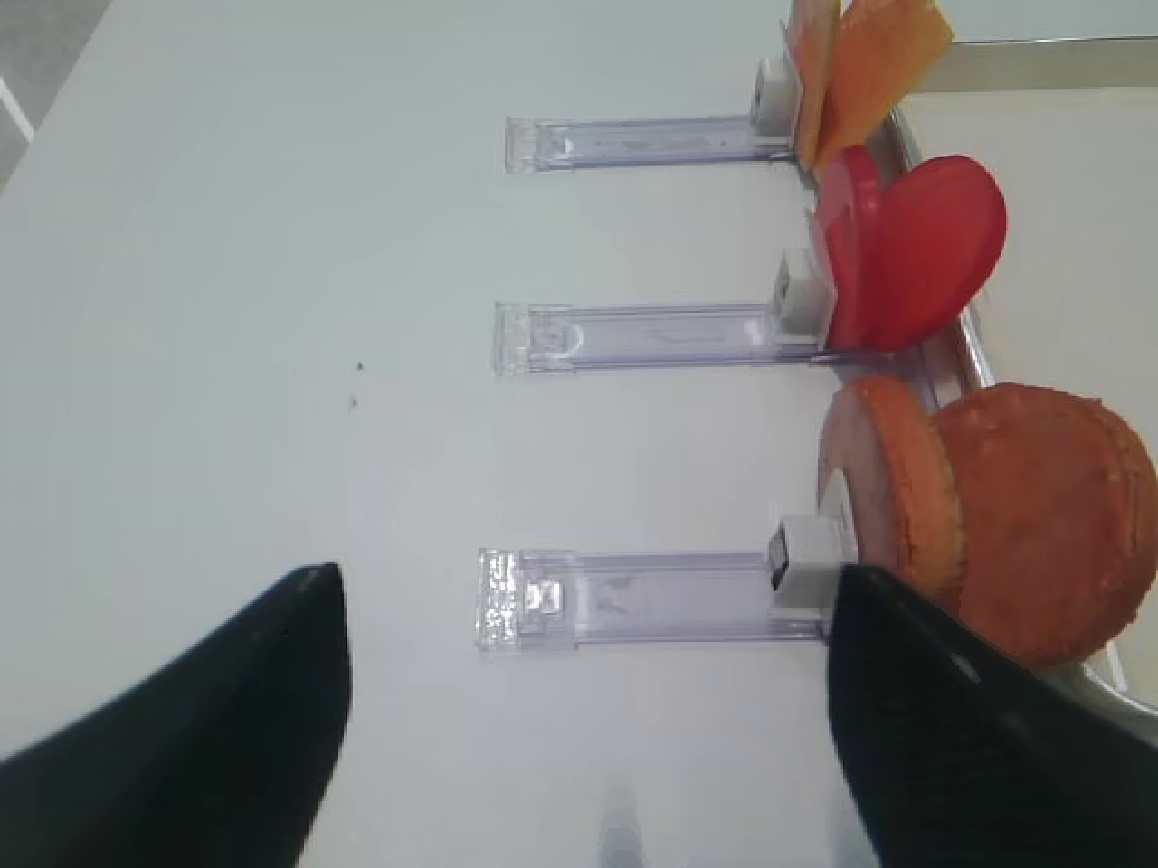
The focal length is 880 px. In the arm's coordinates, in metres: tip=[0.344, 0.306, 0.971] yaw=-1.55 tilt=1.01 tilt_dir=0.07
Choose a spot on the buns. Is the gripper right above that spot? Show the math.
Buns: pixel (1014, 516)
Where the gripper would land: (632, 859)
Error right in the image ~ 0.125 m
Error up in the image ~ 0.084 m
Image right, in the arm's axes = (cos(yaw), sin(yaw)) = (cos(-1.55), sin(-1.55)) = (0.021, -1.000)
Image up, in the arm's axes = (-sin(yaw), cos(yaw)) = (1.000, 0.021)
Move = error right * image right + error up * image up = 0.125 * (0.021, -1.000) + 0.084 * (1.000, 0.021) = (0.087, -0.123) m
Target = tip + move = (0.344, 0.306) + (0.087, -0.123) = (0.431, 0.183) m
Distance to move = sqrt(0.087**2 + (-0.123)**2) = 0.151 m
Lined up (within 0.02 m)? 0.151 >= 0.02, so no
